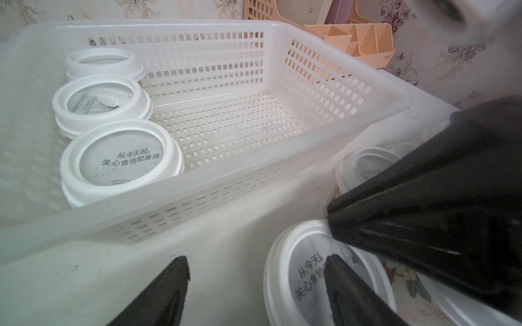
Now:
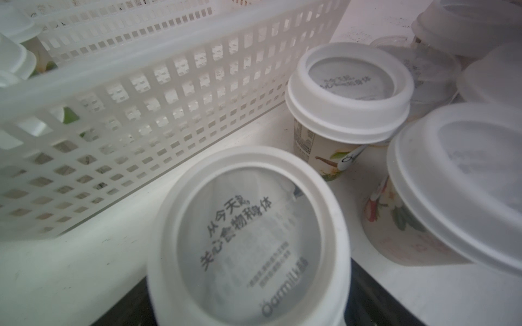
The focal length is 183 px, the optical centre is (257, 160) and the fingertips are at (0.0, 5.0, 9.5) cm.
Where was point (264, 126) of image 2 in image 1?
[299, 181]
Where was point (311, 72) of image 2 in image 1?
[357, 161]
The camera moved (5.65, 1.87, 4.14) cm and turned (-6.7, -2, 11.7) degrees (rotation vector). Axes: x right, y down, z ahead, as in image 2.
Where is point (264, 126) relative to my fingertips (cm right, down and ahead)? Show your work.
In image 1: (299, 181)
Lens distortion: small
Corrected for the turn = (299, 181) rotated by (6.7, 2, -11.7) degrees = (307, 150)
Disparity in x = 307 - 264 = 43 px
Pixels from centre = 307 - 257 = 50 px
Depth = (focal length * move right - pixels from centre * move ahead) / disparity = (183 * 5.65 - 50 * 4.14) / 43 = (1033.95 - 207) / 43 = 826.95 / 43 = 19.2 cm
Right of the camera ≈ 0.7 cm
Down from the camera ≈ -3.3 cm
From the fingertips = (right, down, depth) - fingertips = (0.7, -3.3, 19.2) - (0.0, 5.0, 9.5) = (0.7, -8.3, 9.7) cm
Would closing now pinch that exact spot? no
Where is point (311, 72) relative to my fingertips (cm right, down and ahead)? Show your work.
In image 1: (357, 161)
Lens distortion: small
Corrected for the turn = (357, 161) rotated by (6.7, 2, -11.7) degrees = (363, 118)
Disparity in x = 363 - 311 = 52 px
Pixels from centre = 363 - 257 = 106 px
Depth = (focal length * move right - pixels from centre * move ahead) / disparity = (183 * 5.65 - 106 * 4.14) / 52 = (1033.95 - 438.84) / 52 = 595.11 / 52 = 11.4 cm
Right of the camera ≈ 3.4 cm
Down from the camera ≈ -5.2 cm
From the fingertips = (right, down, depth) - fingertips = (3.4, -5.2, 11.4) - (0.0, 5.0, 9.5) = (3.4, -10.2, 1.9) cm
Would closing now pinch that exact spot? no
